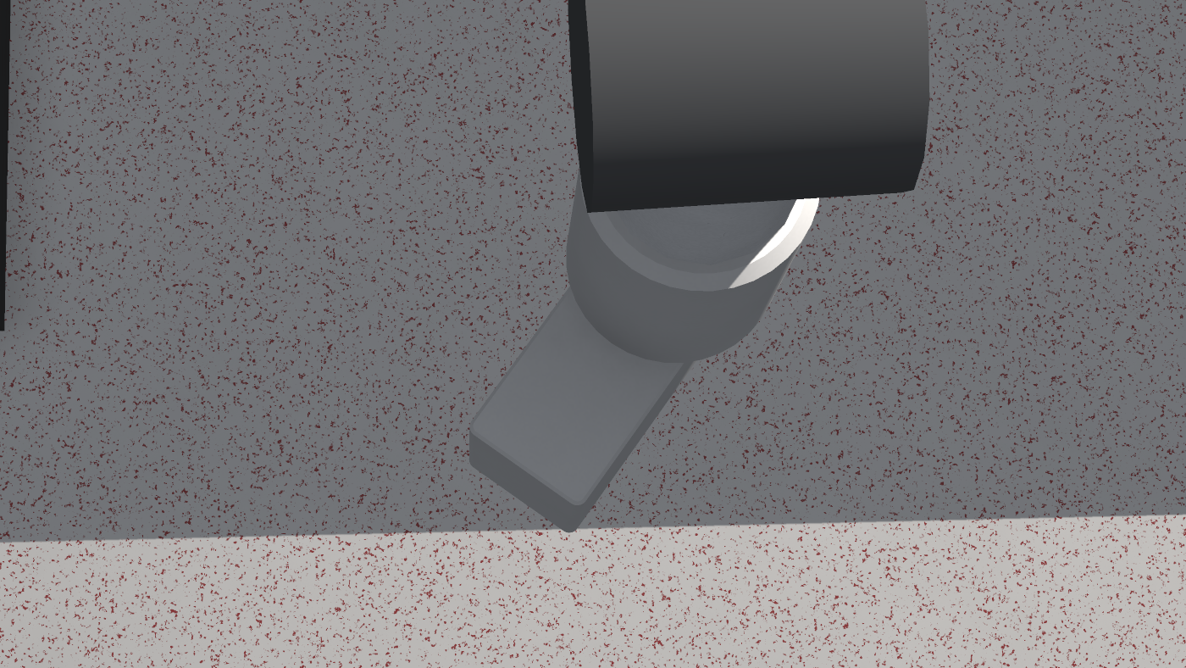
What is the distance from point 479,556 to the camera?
5.068 ft

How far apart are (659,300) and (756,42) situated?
0.114 metres

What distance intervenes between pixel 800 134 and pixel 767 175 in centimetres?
1.1

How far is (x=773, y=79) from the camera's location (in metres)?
0.411

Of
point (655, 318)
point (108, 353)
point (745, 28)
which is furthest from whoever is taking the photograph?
point (108, 353)

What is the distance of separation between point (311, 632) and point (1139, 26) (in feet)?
2.247

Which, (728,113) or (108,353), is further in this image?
(108,353)

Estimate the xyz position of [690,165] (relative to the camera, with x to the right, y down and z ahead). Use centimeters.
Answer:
(1.7, -2.9, 41.8)

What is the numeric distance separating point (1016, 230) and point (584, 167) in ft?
3.931

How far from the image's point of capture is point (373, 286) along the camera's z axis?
5.170 feet

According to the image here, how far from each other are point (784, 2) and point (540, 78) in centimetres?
120.6

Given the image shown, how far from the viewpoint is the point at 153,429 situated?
1550mm

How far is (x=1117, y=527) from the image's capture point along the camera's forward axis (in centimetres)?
156.9

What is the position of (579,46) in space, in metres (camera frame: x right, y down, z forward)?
(-0.002, -0.051, 0.431)

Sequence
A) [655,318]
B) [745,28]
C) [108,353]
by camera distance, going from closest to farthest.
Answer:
[745,28], [655,318], [108,353]

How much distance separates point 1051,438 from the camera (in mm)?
1578

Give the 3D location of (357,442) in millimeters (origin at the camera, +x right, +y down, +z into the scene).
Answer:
(-152, 69, 1555)

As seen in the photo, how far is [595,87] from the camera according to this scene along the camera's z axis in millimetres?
409

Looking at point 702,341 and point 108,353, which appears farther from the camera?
point 108,353

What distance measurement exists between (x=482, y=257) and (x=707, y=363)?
16.3 cm

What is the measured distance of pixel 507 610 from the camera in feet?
5.048

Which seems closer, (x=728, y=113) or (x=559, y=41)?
(x=728, y=113)

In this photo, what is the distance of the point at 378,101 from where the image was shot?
1600 millimetres
